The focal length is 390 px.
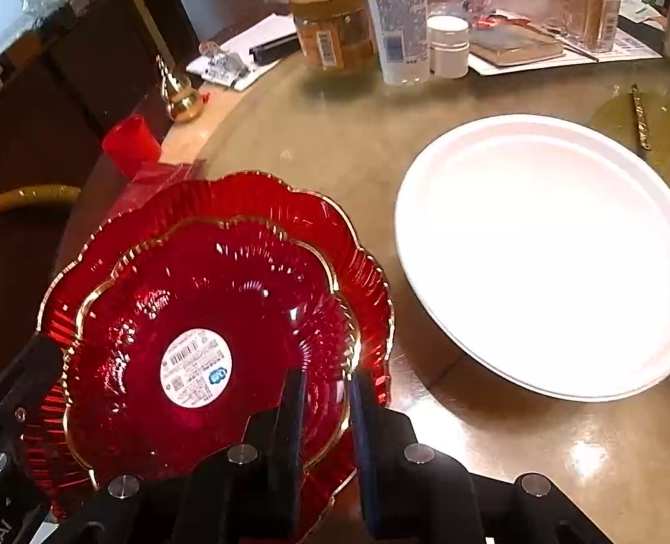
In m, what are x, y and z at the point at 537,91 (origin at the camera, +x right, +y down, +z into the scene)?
(0.201, -0.181, 0.315)

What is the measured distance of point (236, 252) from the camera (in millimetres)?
203

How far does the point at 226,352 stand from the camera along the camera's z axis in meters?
0.19

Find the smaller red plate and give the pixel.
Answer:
(204, 318)

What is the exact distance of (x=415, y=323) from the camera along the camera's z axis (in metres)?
0.22

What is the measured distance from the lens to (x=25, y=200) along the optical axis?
703 millimetres

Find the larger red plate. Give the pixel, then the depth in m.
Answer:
[361,281], 0.157 m

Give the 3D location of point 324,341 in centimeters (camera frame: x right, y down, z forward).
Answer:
(-0.5, 3.1, 16.7)

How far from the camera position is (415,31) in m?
0.26

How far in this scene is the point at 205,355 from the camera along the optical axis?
0.633ft

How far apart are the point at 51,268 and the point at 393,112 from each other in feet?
3.11

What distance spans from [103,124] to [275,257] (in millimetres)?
1177

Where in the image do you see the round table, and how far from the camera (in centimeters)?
(626,485), 14.4 centimeters

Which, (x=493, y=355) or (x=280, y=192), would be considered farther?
(x=280, y=192)

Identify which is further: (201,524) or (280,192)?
(280,192)

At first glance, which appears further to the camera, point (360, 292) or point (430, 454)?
point (360, 292)

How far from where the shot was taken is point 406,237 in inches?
5.98

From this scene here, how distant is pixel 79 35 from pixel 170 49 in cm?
54.3

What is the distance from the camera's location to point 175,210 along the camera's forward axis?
20.9 centimetres

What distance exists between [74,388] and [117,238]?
93 mm
